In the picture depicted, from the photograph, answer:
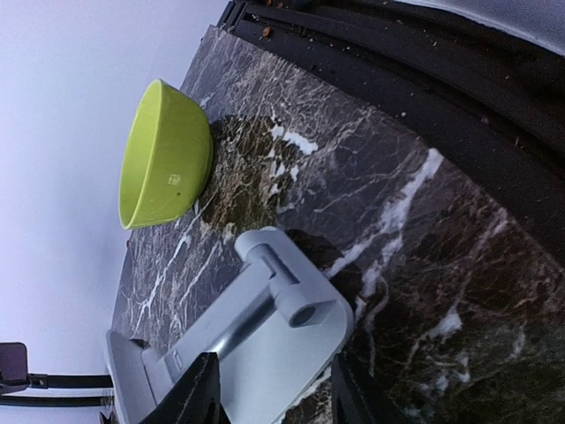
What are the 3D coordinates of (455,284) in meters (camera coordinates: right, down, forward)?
(0.054, 0.021, 0.077)

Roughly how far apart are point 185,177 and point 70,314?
53.7 centimetres

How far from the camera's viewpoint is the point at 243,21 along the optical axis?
25.8 cm

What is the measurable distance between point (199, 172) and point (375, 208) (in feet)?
0.408

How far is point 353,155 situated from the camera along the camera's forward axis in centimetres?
11.5

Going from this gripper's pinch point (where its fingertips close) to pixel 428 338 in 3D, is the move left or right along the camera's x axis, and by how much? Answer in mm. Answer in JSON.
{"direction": "right", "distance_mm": 48}

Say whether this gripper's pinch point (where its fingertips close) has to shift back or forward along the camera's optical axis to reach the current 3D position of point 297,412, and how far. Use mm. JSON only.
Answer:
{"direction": "forward", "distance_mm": 25}

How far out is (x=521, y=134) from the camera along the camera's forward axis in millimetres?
73

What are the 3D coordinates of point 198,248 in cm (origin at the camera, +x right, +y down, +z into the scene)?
(-5.6, 2.6, 21.7)

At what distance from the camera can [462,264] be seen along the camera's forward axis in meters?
0.077

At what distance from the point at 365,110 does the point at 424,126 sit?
0.024 m

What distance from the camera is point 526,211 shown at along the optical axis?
6.6cm

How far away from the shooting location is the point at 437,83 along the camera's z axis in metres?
0.102

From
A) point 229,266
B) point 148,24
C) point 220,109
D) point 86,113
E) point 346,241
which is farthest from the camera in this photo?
point 86,113

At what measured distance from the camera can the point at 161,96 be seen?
0.168 metres

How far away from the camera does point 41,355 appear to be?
545 mm

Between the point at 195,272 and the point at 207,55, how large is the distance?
0.203 m

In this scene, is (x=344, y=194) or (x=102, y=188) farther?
(x=102, y=188)

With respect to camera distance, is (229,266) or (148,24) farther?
(148,24)

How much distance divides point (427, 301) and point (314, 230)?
57mm

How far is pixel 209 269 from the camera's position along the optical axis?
19.9cm

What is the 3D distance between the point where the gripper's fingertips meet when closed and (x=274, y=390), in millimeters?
45

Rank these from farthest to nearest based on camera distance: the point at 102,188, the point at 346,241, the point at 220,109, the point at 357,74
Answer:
1. the point at 102,188
2. the point at 220,109
3. the point at 357,74
4. the point at 346,241

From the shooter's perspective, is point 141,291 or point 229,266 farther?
point 141,291

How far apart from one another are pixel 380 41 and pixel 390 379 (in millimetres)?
145

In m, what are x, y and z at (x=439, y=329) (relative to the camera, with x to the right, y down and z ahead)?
(0.051, 0.036, 0.079)

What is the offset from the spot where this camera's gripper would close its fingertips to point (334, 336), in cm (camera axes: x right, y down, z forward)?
(2.2, -0.7, 1.0)
